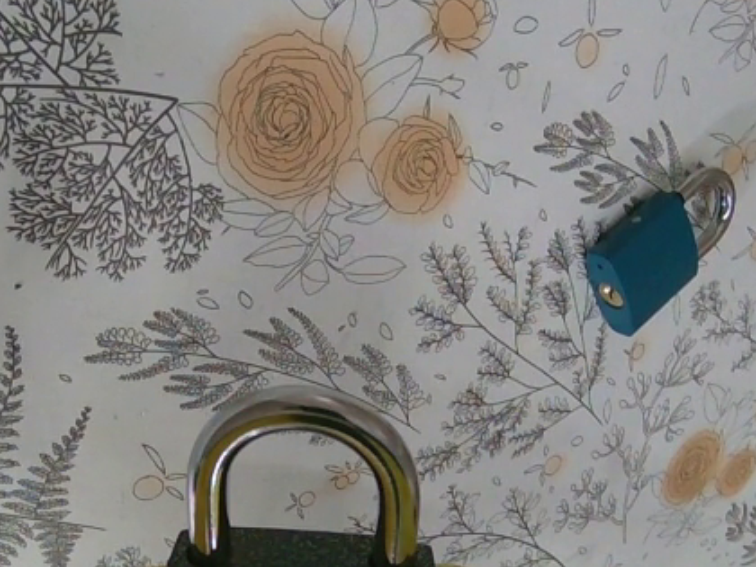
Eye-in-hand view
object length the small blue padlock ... 6.4 centimeters
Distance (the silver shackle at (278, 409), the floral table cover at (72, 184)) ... 9.8 centimeters
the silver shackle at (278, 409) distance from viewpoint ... 8.1 centimeters
